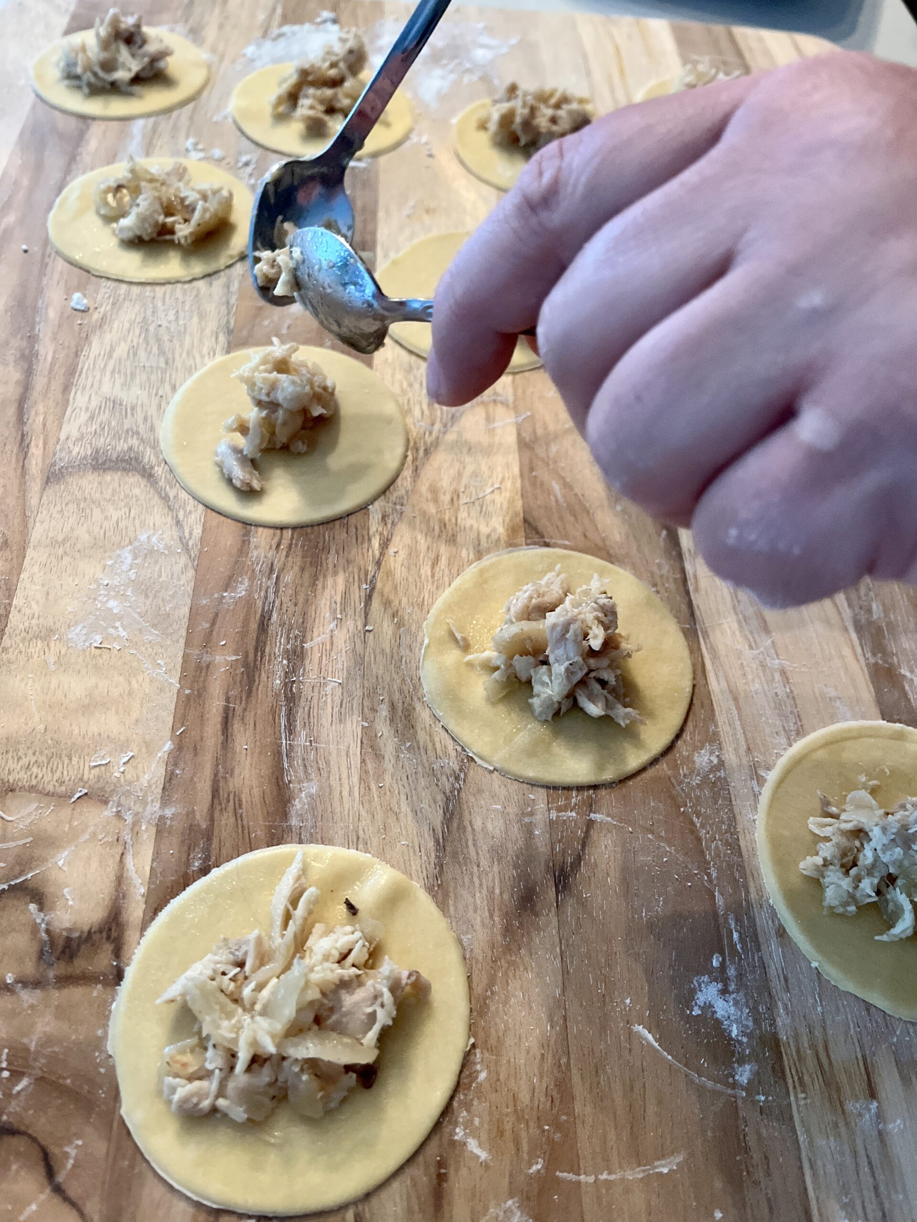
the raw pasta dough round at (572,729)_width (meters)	0.07
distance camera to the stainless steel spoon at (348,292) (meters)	0.36
